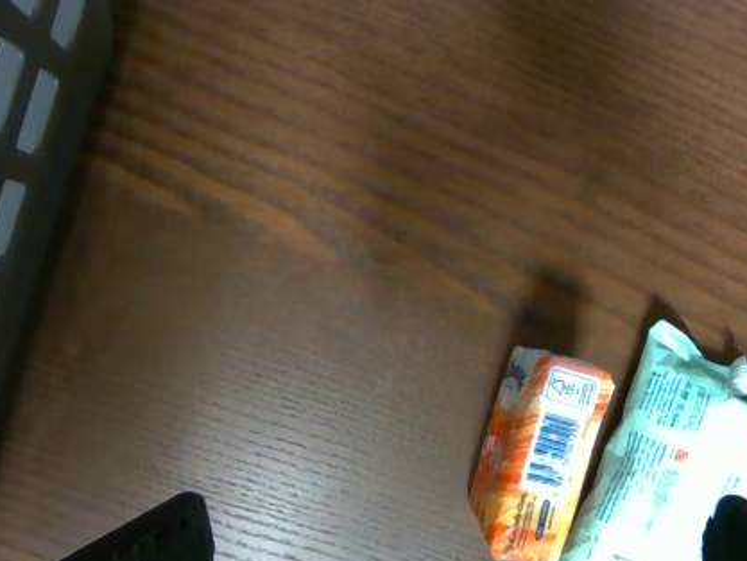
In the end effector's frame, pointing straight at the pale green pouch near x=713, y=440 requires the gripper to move down.
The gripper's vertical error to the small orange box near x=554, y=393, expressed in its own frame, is 3.9 cm down.
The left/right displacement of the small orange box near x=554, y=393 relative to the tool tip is 3.5 cm to the right.
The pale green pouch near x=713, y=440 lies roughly 17.5 cm from the fingertips.
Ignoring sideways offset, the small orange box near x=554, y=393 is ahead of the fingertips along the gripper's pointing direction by 10.1 cm.
